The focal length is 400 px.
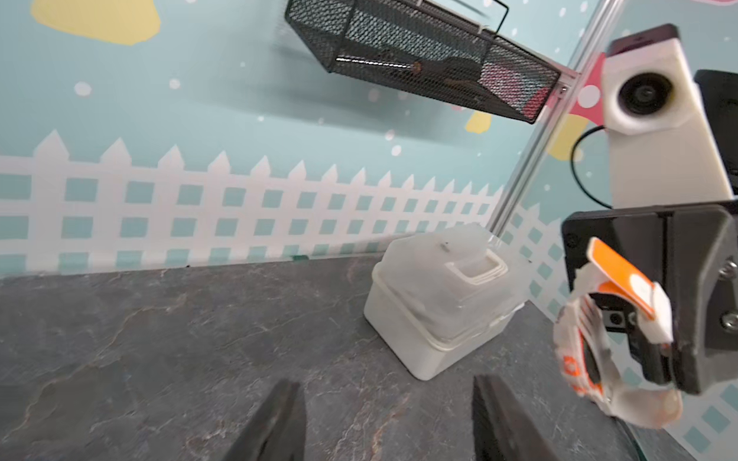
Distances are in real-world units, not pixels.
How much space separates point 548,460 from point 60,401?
1.496ft

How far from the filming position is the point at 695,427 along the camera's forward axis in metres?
0.73

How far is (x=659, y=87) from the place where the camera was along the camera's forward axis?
0.17 meters

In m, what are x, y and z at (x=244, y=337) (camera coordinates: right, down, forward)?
(-0.153, 0.121, 0.516)

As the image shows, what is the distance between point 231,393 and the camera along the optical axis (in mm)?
453

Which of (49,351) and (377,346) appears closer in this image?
(49,351)

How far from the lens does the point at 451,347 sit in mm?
534

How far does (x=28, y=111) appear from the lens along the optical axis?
1.362 feet

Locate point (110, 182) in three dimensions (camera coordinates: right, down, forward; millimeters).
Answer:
(-317, -58, 496)

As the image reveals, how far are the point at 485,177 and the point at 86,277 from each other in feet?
2.49

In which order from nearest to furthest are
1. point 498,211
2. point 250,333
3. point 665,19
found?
point 250,333 < point 665,19 < point 498,211

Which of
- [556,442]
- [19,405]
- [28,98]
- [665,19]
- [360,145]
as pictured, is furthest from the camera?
[665,19]

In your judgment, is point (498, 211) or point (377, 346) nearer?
point (377, 346)

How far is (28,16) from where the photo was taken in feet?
1.22

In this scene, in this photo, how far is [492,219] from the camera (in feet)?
3.34

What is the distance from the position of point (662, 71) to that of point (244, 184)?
0.53 metres

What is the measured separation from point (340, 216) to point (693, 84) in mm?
601

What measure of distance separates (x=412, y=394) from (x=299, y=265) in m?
0.26

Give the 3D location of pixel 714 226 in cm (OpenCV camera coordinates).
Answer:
(14.2, -0.2, 15.8)

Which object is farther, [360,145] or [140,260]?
[360,145]

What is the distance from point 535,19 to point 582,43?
0.18 meters

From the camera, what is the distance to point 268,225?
2.159ft

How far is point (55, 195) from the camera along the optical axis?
1.556 feet
